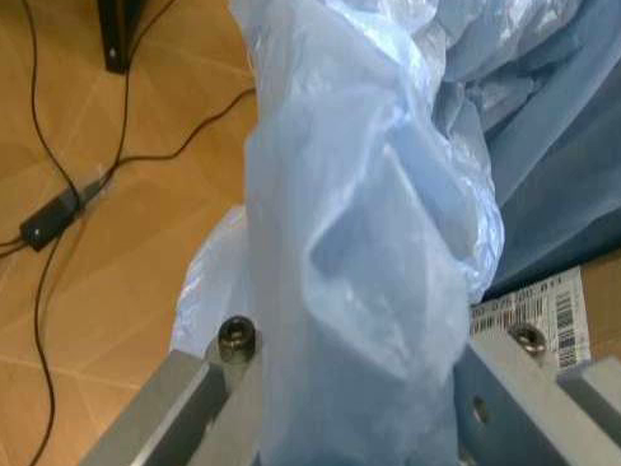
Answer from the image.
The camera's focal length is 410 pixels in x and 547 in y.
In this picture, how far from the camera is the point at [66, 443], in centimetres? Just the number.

80.9

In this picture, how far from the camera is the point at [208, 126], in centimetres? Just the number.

120.3

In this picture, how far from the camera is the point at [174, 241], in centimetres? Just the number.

103.1

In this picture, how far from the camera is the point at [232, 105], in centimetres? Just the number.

126.1

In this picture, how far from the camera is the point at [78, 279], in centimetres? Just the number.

93.6

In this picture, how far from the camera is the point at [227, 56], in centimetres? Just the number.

133.6

